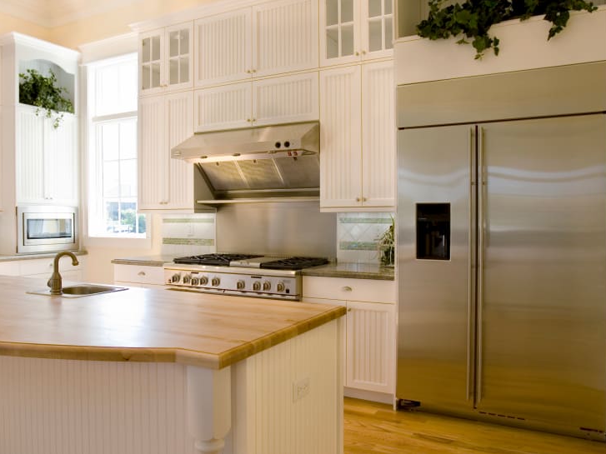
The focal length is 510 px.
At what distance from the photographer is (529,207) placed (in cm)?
312

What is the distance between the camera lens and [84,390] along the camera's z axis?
1.93 metres

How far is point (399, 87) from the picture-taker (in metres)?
3.47

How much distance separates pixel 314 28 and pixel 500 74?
1.53m

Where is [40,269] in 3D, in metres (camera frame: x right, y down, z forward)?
(-2.68, 0.43, 5.09)

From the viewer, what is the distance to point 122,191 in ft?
18.3

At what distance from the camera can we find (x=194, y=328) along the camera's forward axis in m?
1.87

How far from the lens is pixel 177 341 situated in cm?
168

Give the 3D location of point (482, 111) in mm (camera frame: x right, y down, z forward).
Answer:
(1123, -728, 3244)

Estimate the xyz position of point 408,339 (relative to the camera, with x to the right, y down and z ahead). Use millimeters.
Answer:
(700, 752, 3432)

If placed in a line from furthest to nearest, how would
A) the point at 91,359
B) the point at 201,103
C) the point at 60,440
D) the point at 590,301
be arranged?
the point at 201,103, the point at 590,301, the point at 60,440, the point at 91,359

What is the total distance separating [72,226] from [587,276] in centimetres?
499

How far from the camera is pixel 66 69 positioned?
18.1 ft

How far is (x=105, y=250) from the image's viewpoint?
5568mm

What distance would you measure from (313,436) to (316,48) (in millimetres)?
2959

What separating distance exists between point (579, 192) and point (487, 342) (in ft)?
3.45

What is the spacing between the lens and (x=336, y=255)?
4292 millimetres

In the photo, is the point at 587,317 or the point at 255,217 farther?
the point at 255,217

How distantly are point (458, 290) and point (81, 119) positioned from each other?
4.52 m

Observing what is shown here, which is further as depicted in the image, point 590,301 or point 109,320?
point 590,301

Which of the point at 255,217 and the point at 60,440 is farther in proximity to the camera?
the point at 255,217

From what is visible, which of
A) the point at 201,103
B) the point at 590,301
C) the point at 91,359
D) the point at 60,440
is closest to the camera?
the point at 91,359

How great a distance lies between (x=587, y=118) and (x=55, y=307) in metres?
3.03
